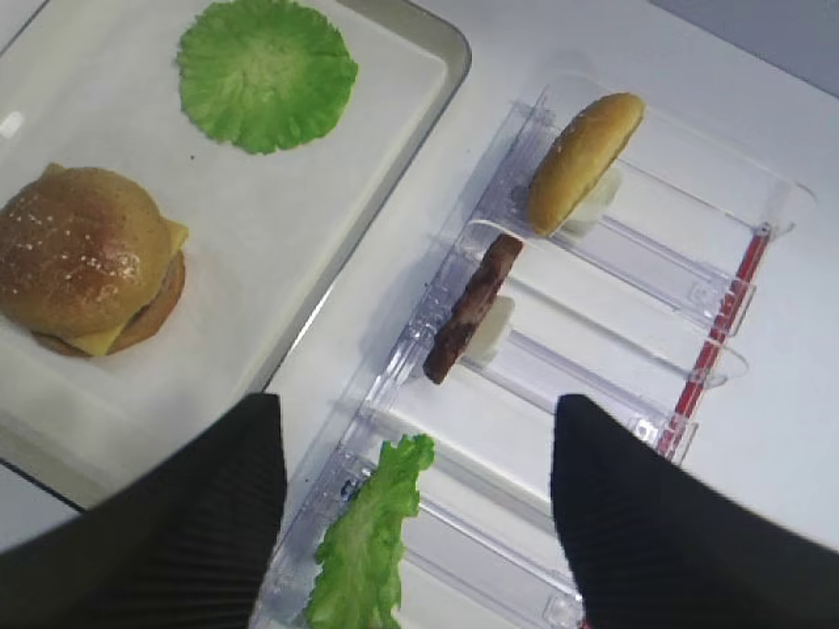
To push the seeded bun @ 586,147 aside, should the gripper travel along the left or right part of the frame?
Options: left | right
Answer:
right
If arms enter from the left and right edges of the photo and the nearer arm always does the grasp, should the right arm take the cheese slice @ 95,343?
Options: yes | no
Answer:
no
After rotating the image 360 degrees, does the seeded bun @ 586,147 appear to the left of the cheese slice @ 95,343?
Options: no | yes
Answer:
no
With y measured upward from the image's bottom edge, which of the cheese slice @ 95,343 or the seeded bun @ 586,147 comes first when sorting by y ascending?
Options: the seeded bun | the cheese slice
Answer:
the cheese slice
